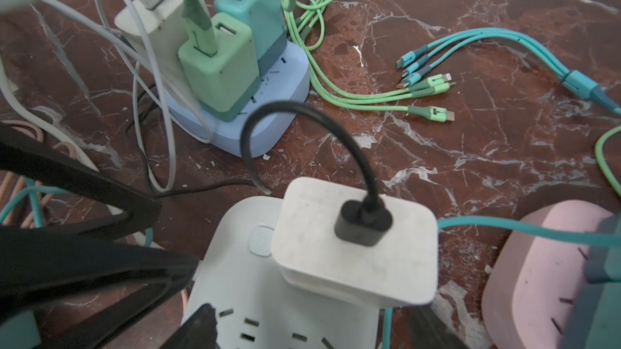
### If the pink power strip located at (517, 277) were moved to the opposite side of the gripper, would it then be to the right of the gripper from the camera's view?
no

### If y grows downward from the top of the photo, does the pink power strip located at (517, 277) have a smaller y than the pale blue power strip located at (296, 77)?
no

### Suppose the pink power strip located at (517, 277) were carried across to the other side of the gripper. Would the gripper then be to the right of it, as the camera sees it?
yes

